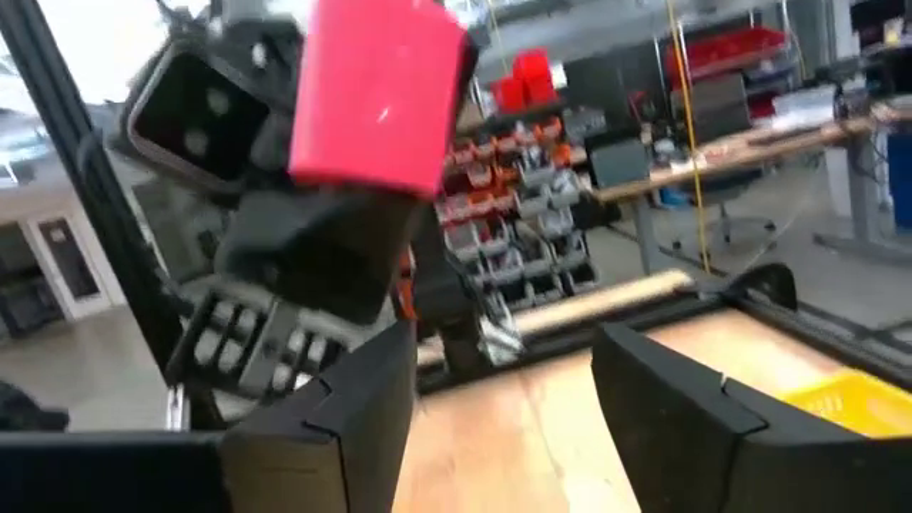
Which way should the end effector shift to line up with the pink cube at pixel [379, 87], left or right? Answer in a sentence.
To reach the pink cube at pixel [379, 87], the hand has to go left.
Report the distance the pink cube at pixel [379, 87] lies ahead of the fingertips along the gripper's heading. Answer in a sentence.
The forward distance from the fingertips along the tool axis to the pink cube at pixel [379, 87] is 0.6 cm.
